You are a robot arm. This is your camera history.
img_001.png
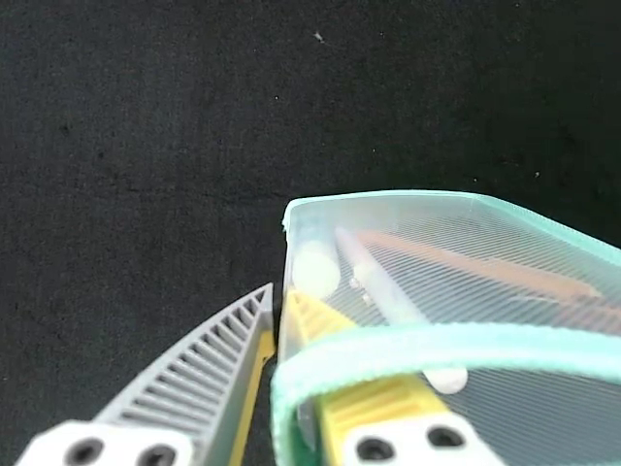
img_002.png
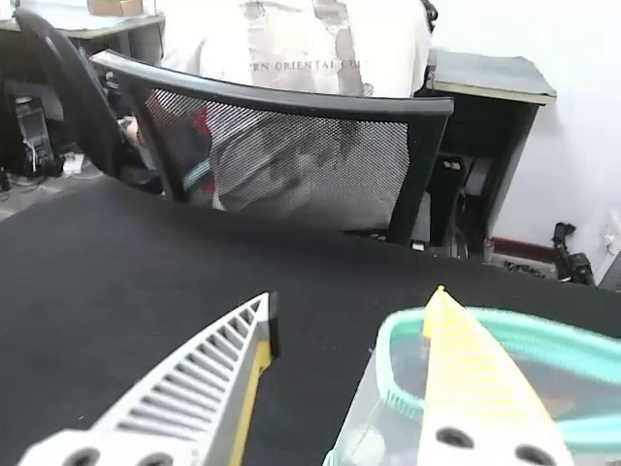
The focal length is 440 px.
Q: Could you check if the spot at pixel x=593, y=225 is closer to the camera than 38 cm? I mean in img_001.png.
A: yes
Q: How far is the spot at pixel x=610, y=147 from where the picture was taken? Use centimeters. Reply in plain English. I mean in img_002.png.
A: I'd say 146.1 cm.
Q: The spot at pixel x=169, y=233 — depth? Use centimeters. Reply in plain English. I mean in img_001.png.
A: Maybe 24.8 cm.
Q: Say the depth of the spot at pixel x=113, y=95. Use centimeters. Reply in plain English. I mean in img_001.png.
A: The depth is 24.5 cm.
